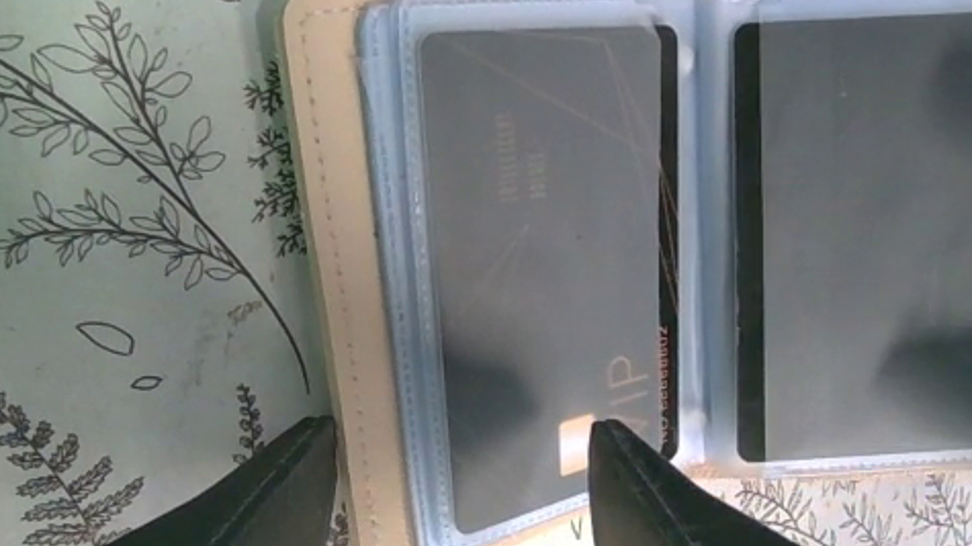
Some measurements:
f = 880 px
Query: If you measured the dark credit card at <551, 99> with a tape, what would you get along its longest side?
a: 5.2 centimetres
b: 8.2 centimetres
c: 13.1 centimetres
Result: b
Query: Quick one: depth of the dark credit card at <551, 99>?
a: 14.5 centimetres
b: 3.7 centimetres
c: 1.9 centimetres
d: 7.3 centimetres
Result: a
